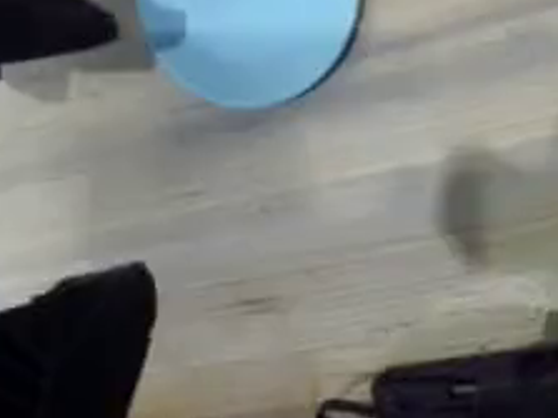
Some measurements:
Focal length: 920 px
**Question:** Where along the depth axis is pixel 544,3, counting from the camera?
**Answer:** About 16 in

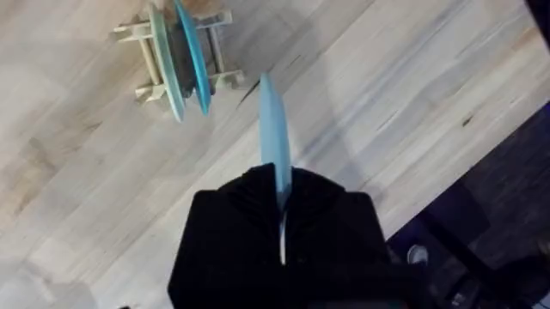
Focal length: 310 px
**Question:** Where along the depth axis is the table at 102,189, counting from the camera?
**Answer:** About 16 in

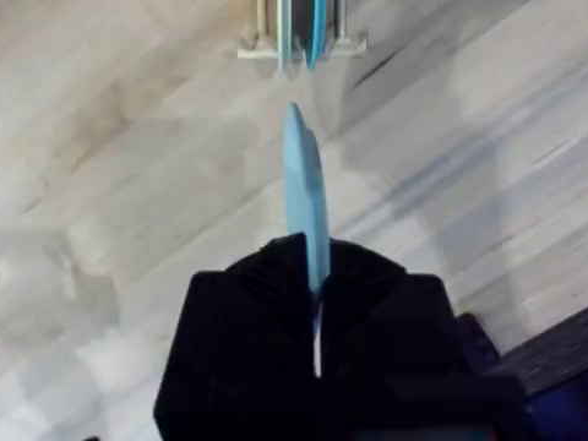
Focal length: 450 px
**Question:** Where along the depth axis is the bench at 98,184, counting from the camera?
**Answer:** About 20 in

